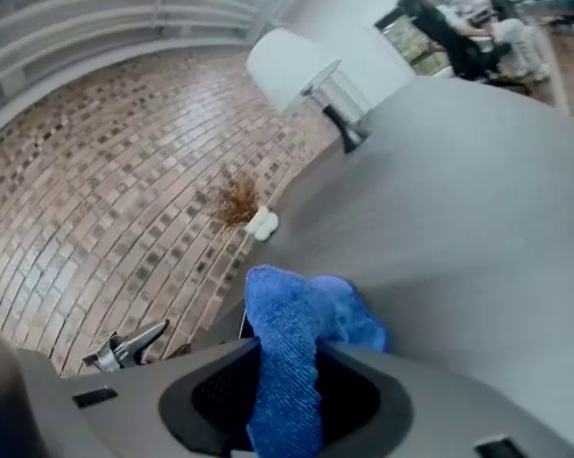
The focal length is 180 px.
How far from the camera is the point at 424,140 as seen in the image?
22.1cm

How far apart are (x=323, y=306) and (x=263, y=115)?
1586 mm

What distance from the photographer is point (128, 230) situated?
544 millimetres

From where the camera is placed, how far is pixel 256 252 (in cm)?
57.8

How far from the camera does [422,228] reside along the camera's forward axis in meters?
0.143

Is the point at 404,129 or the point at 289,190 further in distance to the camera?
the point at 289,190

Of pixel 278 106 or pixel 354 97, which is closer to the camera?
pixel 278 106

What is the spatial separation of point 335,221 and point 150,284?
26.02 inches

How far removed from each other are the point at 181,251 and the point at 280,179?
2.458ft

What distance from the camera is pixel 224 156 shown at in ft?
3.116

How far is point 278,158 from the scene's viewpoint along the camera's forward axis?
1.216m

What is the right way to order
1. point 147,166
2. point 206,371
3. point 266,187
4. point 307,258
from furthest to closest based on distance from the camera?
point 266,187
point 147,166
point 307,258
point 206,371

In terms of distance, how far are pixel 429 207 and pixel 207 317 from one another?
0.733m

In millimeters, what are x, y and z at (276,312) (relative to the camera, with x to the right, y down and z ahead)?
(-6, 47, 93)

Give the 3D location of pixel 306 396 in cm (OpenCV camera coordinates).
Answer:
(1.2, 9.0, 7.0)

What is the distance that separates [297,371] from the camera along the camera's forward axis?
7.7 cm

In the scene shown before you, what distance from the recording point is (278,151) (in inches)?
49.15

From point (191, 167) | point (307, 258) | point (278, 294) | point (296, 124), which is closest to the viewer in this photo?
point (278, 294)

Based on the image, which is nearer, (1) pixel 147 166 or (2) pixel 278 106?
(2) pixel 278 106

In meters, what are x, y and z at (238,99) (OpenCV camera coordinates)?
(-0.375, -1.043, 1.239)

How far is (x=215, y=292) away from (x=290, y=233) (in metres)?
0.445

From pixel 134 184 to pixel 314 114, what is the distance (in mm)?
2023

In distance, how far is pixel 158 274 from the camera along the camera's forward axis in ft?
1.820
